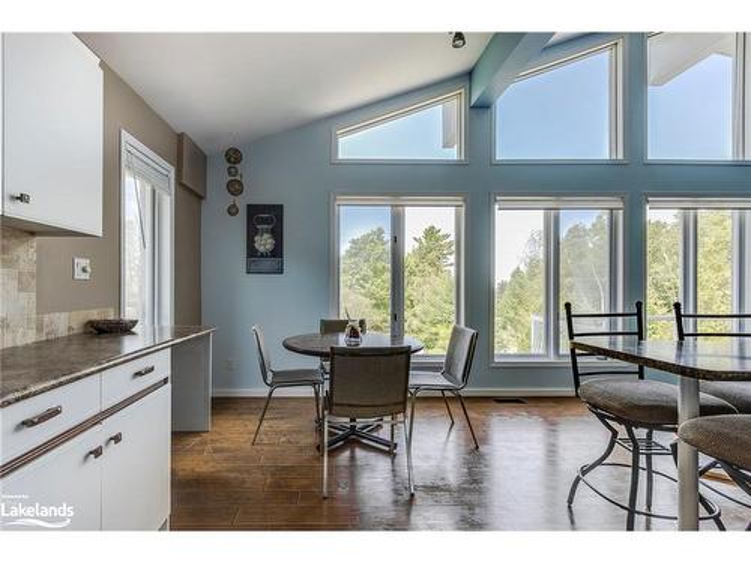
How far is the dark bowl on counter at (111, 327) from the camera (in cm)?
220.5
